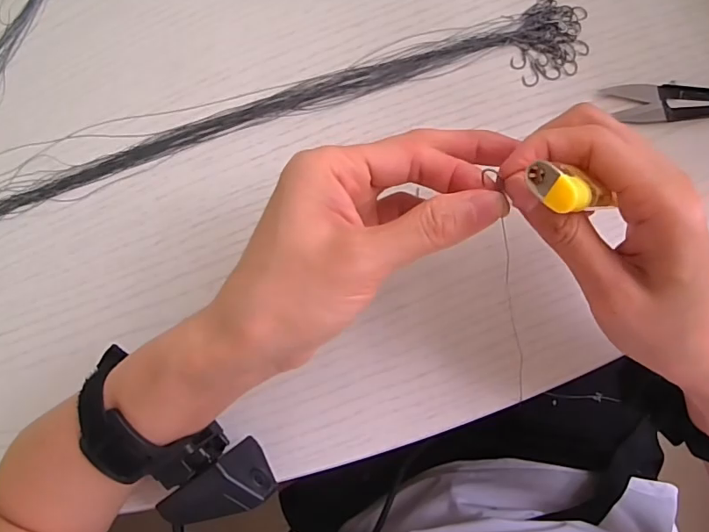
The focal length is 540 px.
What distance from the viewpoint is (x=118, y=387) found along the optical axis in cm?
21.4

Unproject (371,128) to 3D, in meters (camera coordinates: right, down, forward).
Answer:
(0.009, -0.076, 0.293)

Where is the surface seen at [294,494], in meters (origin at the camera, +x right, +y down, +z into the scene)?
(-0.069, 0.242, 0.534)

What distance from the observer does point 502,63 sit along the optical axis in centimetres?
28.3

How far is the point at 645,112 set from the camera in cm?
26.1

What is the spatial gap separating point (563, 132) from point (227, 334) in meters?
0.143

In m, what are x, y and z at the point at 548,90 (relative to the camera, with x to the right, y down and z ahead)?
(0.107, -0.097, 0.276)

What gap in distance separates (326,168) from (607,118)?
0.110 m

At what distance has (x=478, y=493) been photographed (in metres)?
0.382

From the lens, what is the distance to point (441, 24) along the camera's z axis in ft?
0.957

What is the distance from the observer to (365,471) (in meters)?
0.450

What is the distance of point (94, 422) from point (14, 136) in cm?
24.8

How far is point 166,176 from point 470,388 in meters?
0.213

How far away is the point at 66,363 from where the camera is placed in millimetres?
307

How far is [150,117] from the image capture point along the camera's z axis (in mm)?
321

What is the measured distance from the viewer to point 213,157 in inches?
12.13
